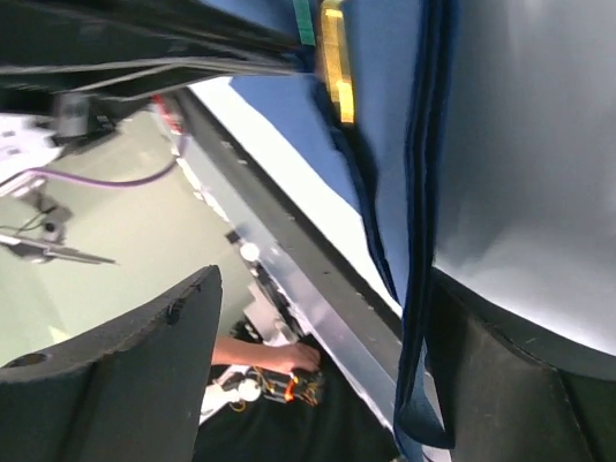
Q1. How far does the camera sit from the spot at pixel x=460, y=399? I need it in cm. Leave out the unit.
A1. 10.4

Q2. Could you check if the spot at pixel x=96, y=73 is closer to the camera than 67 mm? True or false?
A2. False

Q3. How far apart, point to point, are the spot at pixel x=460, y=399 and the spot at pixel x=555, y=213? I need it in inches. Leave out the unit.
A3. 2.0

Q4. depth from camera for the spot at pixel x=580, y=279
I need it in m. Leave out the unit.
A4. 0.116

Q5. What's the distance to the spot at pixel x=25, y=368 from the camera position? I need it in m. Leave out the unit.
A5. 0.069

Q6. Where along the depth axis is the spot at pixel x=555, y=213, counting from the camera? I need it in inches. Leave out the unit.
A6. 4.3

